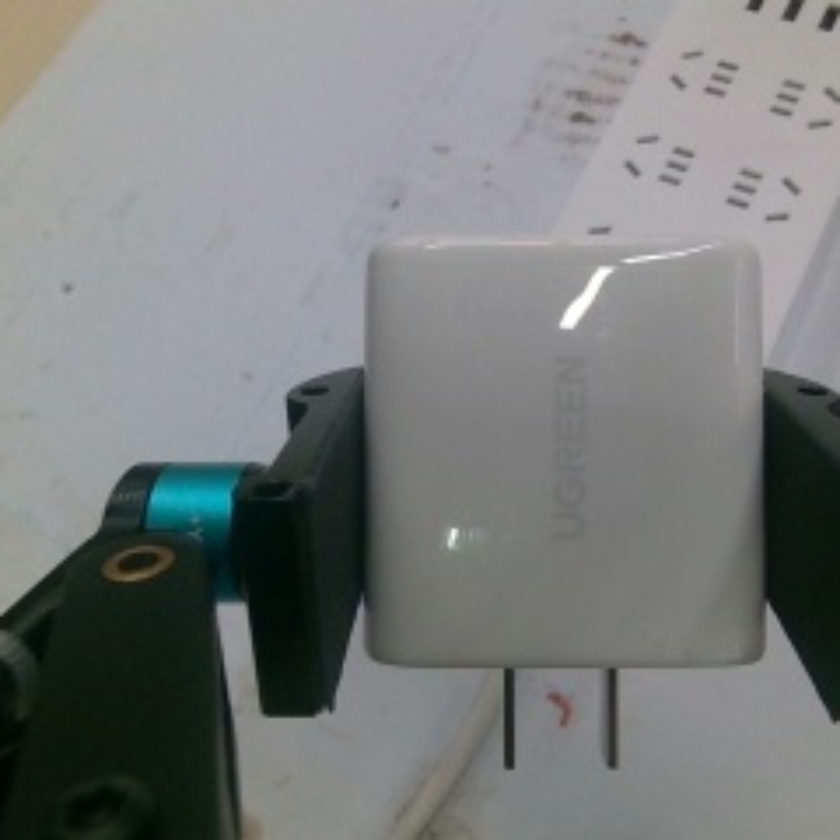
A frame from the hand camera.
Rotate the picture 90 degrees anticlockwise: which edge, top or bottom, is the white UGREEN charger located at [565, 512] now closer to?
top
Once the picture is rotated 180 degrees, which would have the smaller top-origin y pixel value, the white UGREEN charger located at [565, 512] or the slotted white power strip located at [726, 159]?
the white UGREEN charger
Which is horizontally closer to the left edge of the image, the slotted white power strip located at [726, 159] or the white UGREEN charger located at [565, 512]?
the white UGREEN charger
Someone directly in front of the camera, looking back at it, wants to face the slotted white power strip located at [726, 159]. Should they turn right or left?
left
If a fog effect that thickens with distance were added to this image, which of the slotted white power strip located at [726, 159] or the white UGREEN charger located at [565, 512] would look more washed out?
the slotted white power strip
